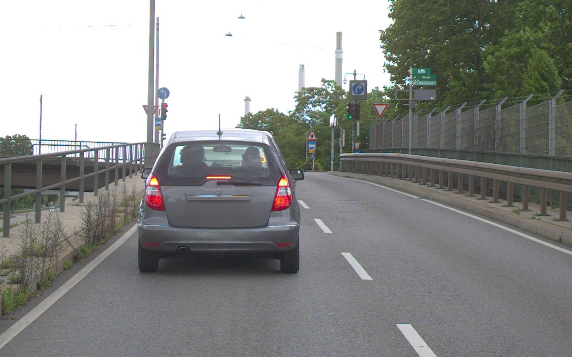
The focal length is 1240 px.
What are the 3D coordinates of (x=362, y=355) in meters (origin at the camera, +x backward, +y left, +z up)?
(-8.87, -0.55, -1.26)

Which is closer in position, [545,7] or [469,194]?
[469,194]

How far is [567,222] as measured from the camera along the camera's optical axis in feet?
66.8

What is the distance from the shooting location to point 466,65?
49.6 meters

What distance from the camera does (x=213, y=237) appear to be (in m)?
12.9

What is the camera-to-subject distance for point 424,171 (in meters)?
40.7

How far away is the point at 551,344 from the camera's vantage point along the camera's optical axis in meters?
9.43

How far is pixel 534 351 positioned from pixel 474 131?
2541cm

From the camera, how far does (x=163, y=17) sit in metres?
58.0

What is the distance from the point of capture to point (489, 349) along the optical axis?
9.27 meters

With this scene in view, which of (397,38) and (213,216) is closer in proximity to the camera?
(213,216)

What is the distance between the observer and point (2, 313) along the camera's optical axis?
9.76m

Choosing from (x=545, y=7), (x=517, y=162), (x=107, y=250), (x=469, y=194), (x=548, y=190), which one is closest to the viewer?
(x=107, y=250)

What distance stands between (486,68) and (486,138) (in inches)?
523

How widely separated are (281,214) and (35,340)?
396 centimetres

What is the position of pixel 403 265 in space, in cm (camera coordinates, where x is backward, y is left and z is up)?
(-1520, -144, -105)

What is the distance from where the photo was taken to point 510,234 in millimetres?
19926

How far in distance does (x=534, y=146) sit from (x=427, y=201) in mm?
3065

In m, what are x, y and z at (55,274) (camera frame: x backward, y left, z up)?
(-12.28, 2.28, -0.95)

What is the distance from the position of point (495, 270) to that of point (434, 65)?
111ft

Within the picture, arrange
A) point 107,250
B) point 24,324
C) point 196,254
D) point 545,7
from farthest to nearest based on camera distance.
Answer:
point 545,7
point 107,250
point 196,254
point 24,324

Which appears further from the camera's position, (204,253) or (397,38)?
(397,38)

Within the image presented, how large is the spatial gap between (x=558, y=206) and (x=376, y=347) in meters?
13.1
